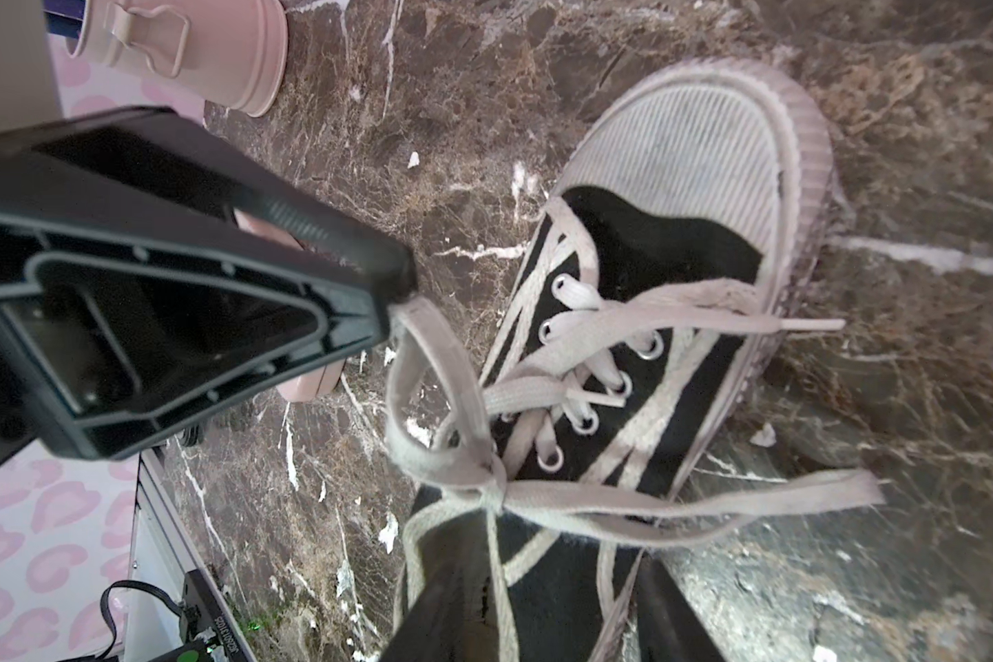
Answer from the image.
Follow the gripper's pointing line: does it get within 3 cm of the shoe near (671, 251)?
no

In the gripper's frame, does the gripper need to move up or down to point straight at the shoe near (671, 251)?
up

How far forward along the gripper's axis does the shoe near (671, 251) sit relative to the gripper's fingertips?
74 mm

